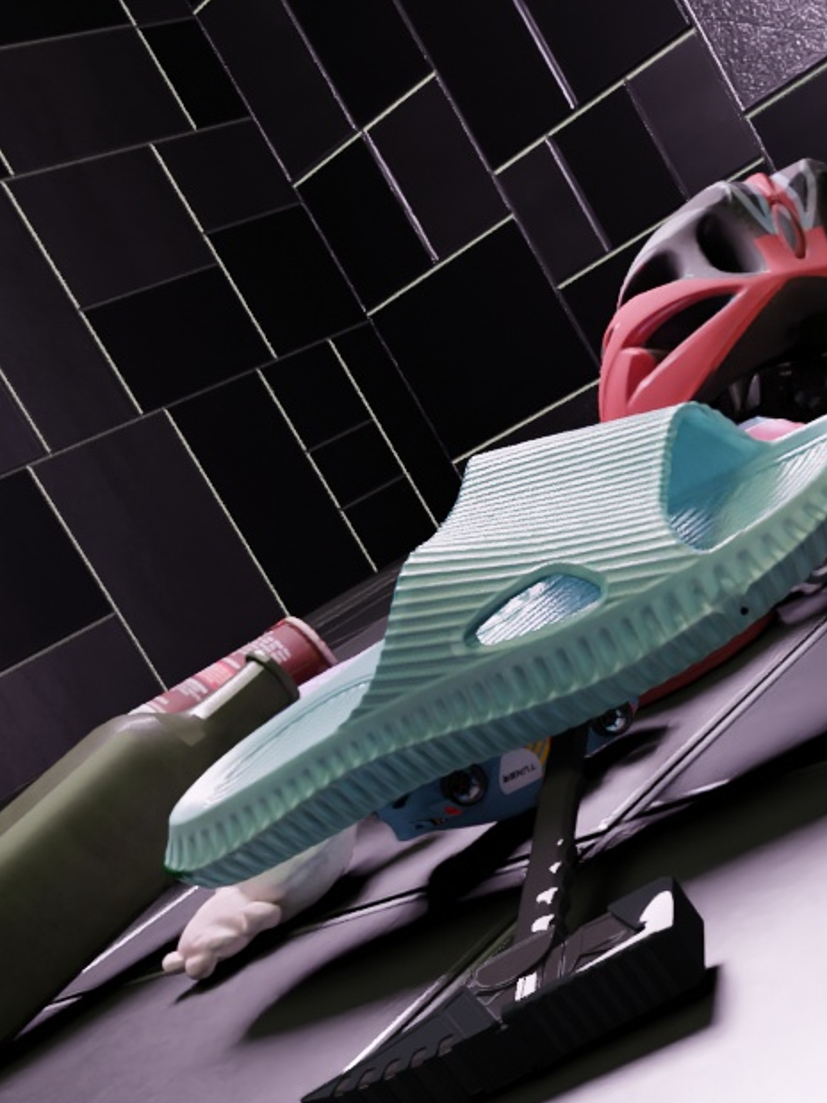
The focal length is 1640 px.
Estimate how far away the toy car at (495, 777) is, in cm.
57.9
